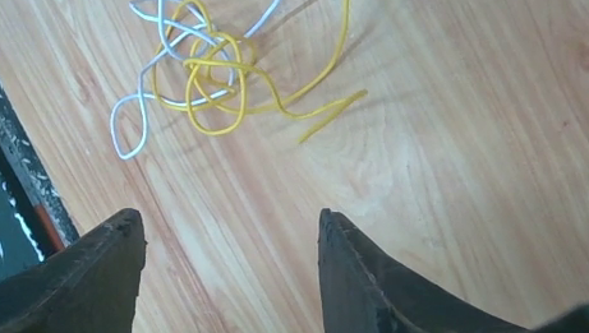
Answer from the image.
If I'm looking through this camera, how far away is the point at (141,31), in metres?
0.249m or so.
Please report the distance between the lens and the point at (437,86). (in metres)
It's 0.200m away.
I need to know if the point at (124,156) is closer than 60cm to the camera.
yes
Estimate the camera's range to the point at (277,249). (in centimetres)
Close to 25.0cm.
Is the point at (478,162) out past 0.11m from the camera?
yes
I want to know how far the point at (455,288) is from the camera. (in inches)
About 8.6in from the camera.
